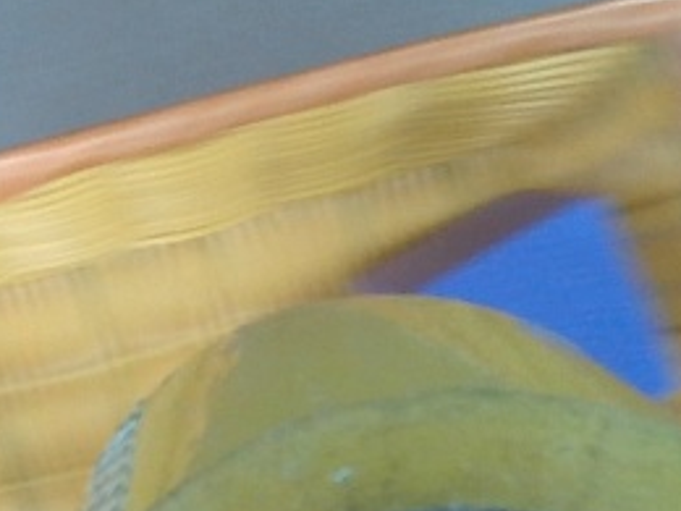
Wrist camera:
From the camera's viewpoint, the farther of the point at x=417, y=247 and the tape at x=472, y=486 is the point at x=417, y=247.
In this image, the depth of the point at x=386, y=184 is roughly 343 mm.
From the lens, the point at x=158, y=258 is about 333 mm away.
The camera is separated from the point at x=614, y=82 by 313 mm.
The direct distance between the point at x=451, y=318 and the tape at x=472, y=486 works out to 38 mm.
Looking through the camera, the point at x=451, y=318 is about 152 mm away.
